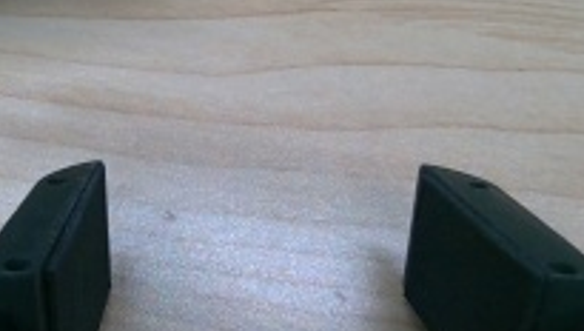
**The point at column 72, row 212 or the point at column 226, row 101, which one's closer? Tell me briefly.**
Closer: the point at column 72, row 212

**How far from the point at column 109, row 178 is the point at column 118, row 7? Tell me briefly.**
~4.4 centimeters

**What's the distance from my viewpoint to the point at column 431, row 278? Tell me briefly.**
9.1 centimeters or so.

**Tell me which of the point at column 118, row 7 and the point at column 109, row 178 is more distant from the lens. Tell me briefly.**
Probably the point at column 118, row 7.

